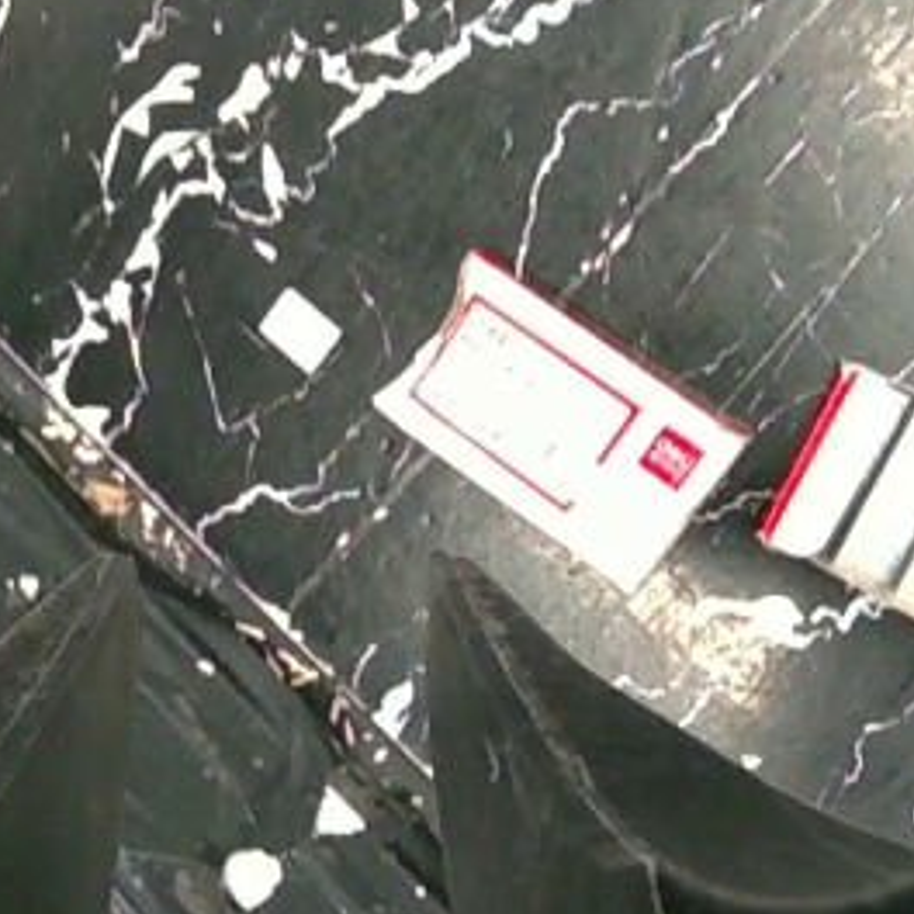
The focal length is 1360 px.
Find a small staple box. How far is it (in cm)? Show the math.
Position in the image: (559, 420)
Edges: (435, 340), (693, 514)
Size in pixels = sqrt((693 - 435)^2 + (514 - 340)^2) = 311 px
Real size: about 6.3 cm
Distance from the camera = focal length * real size / size in pixels = 1360 * 6.3 / 311 = 27.5 cm
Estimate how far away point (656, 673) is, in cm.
28.5
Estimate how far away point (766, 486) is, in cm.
27.4
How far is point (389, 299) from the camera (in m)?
0.30
